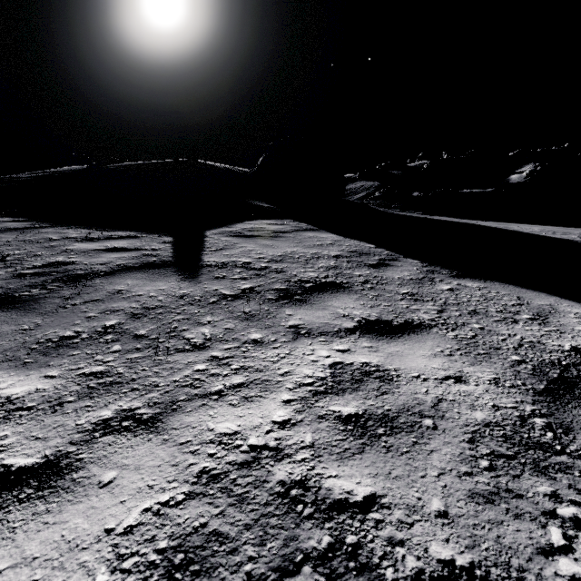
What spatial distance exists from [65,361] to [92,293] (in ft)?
3.99

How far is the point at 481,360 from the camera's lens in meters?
1.97

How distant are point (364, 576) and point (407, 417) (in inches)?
28.8

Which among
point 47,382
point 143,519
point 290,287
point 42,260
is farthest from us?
point 42,260

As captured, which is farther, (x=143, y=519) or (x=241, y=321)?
(x=241, y=321)

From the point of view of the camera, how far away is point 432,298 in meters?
3.09

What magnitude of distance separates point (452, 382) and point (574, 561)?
0.92 metres

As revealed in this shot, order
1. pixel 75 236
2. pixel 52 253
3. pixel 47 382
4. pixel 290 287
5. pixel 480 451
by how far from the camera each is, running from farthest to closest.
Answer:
1. pixel 75 236
2. pixel 52 253
3. pixel 290 287
4. pixel 47 382
5. pixel 480 451

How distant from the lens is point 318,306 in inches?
110

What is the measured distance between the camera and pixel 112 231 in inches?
229

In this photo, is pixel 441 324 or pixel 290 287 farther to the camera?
pixel 290 287

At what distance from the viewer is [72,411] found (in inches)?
55.5

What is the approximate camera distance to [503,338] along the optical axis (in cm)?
228

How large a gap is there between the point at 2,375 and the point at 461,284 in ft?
14.0

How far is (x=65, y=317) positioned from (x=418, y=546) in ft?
9.48

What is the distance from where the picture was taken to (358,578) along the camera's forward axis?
76 centimetres

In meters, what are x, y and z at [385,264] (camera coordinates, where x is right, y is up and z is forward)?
(1.41, 0.38, 4.31)

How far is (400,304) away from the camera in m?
2.92

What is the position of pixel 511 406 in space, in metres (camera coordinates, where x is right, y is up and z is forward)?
(1.14, -0.60, 1.50)

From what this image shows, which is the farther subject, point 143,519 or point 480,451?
point 480,451

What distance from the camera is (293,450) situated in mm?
1153

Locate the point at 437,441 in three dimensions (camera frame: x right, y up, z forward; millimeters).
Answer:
(624, -644, 1237)

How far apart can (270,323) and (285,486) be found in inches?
59.7
